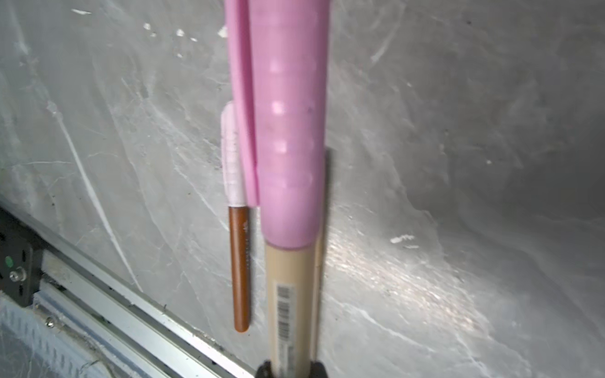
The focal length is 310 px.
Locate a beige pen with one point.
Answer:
(292,300)

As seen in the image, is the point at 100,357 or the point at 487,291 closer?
the point at 487,291

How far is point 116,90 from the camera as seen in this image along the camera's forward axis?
21.9 cm

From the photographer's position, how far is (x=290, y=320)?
7.2 centimetres

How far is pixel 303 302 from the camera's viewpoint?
0.234 feet

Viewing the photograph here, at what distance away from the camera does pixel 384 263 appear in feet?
0.559

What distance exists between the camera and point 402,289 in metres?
0.169

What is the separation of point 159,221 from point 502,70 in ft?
0.723

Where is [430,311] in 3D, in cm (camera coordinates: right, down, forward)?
(6.8, 6.2, 16.5)

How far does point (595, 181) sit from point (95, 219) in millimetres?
314

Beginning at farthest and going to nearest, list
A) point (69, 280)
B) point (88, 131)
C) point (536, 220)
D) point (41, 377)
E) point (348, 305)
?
point (41, 377), point (69, 280), point (88, 131), point (348, 305), point (536, 220)

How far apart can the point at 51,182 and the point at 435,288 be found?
0.308 meters

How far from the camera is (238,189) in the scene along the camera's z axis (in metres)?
0.184

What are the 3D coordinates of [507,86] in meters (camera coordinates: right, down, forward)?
(0.091, -0.042, 0.143)

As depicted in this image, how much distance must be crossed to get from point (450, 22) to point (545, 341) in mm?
148

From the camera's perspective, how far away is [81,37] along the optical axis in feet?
0.735

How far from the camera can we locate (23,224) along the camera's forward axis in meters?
0.276

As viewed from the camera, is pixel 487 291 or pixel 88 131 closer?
pixel 487 291

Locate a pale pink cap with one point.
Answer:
[234,166]
